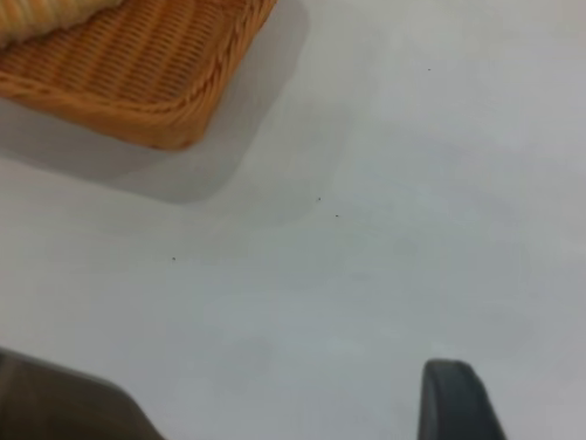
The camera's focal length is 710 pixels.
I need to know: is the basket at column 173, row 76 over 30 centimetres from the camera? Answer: yes
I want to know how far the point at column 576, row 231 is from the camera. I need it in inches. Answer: Its depth is about 18.5 inches.
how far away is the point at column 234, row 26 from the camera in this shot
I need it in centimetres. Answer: Around 42.6 centimetres.
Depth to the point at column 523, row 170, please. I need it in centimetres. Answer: Somewhere near 48.8 centimetres.
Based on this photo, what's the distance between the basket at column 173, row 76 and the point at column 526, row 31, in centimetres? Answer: Around 26.5 centimetres.
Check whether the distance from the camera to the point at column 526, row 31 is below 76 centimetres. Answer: yes
